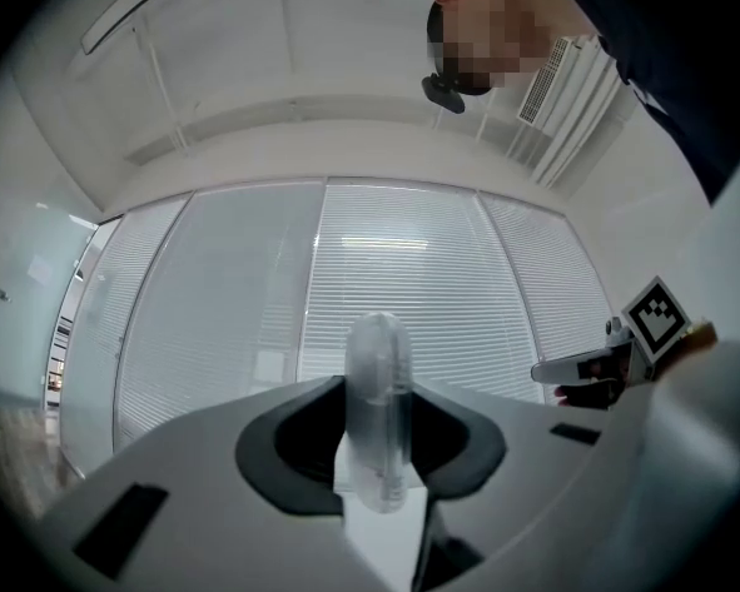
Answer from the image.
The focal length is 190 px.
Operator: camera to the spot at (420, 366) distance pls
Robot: 26 in.
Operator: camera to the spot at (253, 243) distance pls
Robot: 32 in.
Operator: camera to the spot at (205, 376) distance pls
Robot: 22 in.
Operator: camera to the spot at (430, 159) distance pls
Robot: 48 in.
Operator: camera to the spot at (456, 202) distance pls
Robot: 41 in.
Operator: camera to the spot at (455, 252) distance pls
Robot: 35 in.
